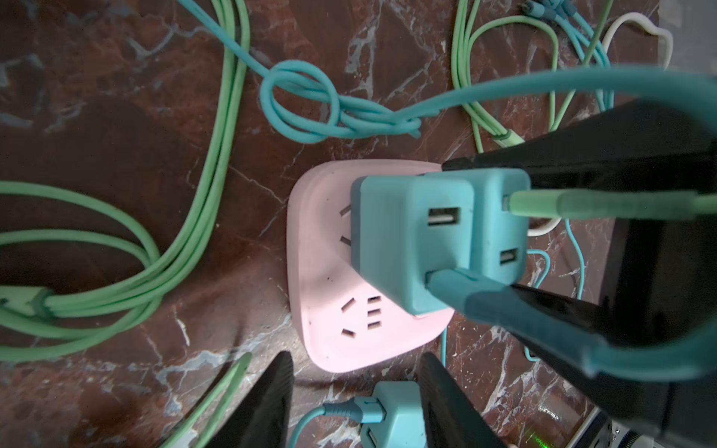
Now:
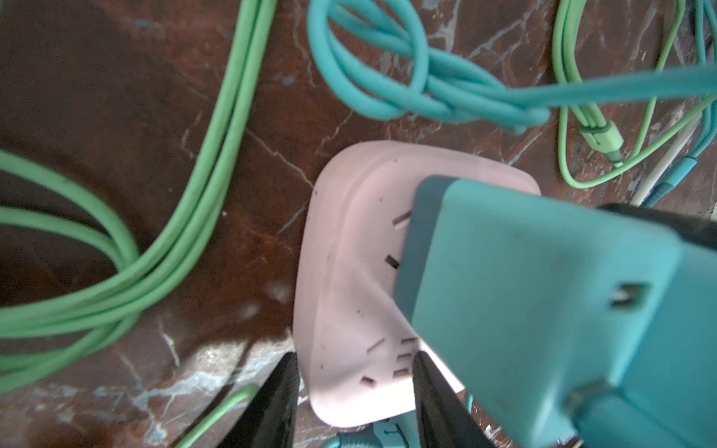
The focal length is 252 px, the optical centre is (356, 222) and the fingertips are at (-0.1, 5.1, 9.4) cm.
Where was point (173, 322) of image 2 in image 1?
[184, 309]
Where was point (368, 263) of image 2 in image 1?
[329, 244]
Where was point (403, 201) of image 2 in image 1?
[344, 198]
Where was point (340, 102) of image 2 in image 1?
[287, 139]
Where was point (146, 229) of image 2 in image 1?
[165, 240]
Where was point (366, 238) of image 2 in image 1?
[323, 227]
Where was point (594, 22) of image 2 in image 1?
[484, 62]
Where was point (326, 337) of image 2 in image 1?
[309, 300]
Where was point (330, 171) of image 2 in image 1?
[295, 189]
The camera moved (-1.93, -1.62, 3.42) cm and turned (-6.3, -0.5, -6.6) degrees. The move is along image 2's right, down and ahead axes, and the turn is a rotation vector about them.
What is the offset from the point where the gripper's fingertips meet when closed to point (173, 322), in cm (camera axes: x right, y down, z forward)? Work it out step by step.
In image 1: (184, 309)
Lens distortion: small
Corrected for the turn = (184, 309) rotated by (6.3, 0.5, 6.6) degrees = (185, 259)
Parallax in y = 259 - 322 = -63 px
Pixels from centre = 259 - 222 = 37 px
Depth = (focal length · move down - pixels from centre · move ahead) / parallax = (252 · (-1.62) - 37 · 3.42) / (-63) = (-408.24 - 126.54) / (-63) = -534.78 / (-63) = 8.5 cm
Right of the camera ≈ -6.2 cm
Down from the camera ≈ 3.2 cm
Offset = (right, down, depth) - fingertips = (-6.2, 3.2, 8.5) - (-0.1, 5.1, 9.4) = (-6.1, -1.9, -0.9) cm
Between the fingers? no
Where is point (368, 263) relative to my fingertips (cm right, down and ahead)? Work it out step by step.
In image 1: (329, 244)
Lens distortion: small
Corrected for the turn = (329, 244) rotated by (6.3, 0.5, 6.6) degrees = (331, 213)
Parallax in y = 213 - 263 = -50 px
Pixels from centre = 213 - 222 = -9 px
Depth = (focal length · move down - pixels from centre · move ahead) / parallax = (252 · (-1.62) - (-9) · 3.42) / (-50) = (-408.24 - (-30.78)) / (-50) = -377.46 / (-50) = 7.5 cm
Right of the camera = (x - centre x) · depth / focal length = (368 - 356) · 7.5 / 252 = 0.4 cm
Down from the camera = (y - centre y) · depth / focal length = (263 - 222) · 7.5 / 252 = 1.2 cm
Offset = (right, down, depth) - fingertips = (0.4, 1.2, 7.5) - (-0.1, 5.1, 9.4) = (0.5, -3.9, -1.9) cm
Between the fingers? no
